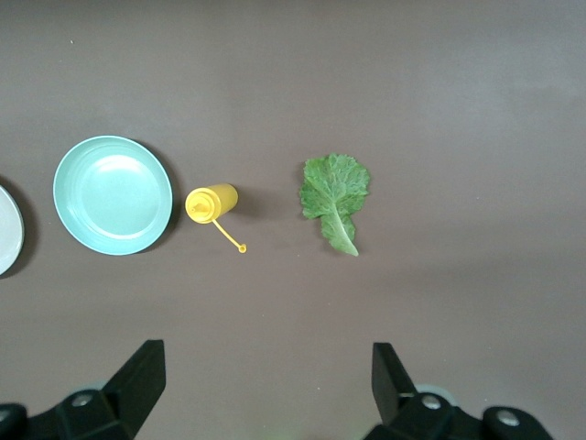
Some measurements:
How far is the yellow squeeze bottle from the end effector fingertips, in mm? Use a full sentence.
From the end effector fingertips to the yellow squeeze bottle it is 322 millimetres.
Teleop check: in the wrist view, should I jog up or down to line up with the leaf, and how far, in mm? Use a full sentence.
The up/down move of the end effector in its own frame that lines it up with the leaf is 65 millimetres up.
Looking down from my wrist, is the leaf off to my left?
no
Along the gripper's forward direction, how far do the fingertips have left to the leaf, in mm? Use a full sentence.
The approach-axis offset between the TCP and the leaf is 431 millimetres.
